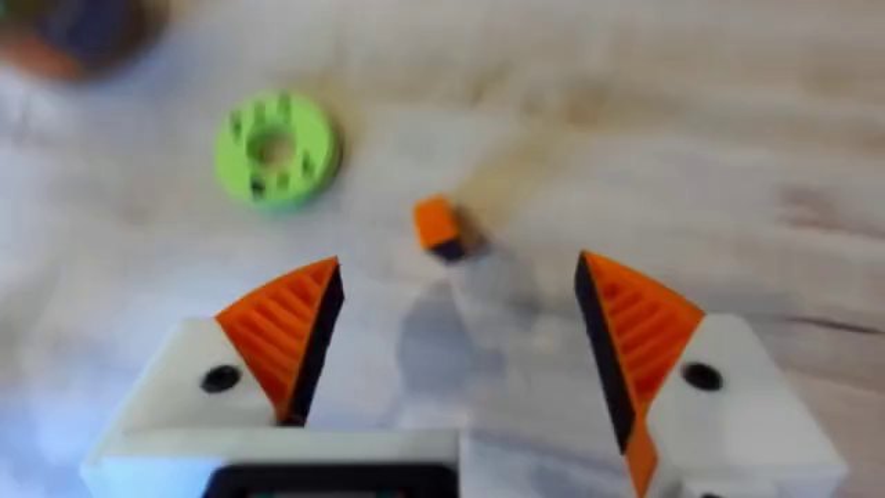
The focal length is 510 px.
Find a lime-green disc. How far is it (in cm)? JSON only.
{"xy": [278, 157], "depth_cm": 37.2}
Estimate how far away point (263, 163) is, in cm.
37.2
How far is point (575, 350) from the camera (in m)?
0.33
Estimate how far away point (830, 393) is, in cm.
30.2
